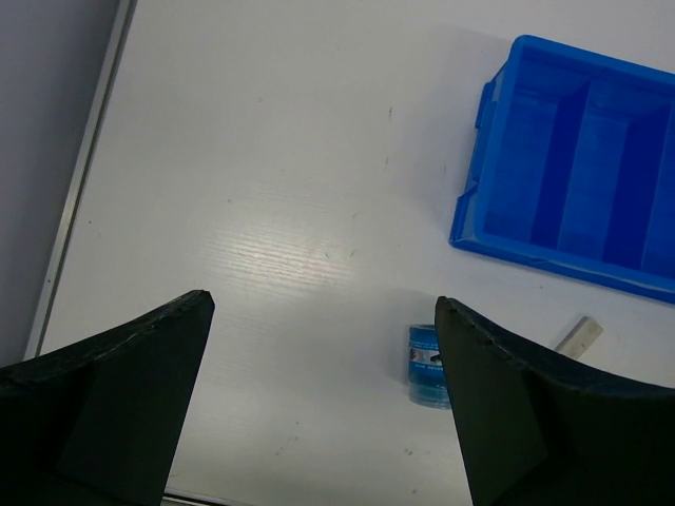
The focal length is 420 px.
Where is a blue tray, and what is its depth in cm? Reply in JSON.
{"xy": [567, 195], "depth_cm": 39.4}
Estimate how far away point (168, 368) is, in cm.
11.5
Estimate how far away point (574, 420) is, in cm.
6.1
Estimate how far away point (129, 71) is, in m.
0.440
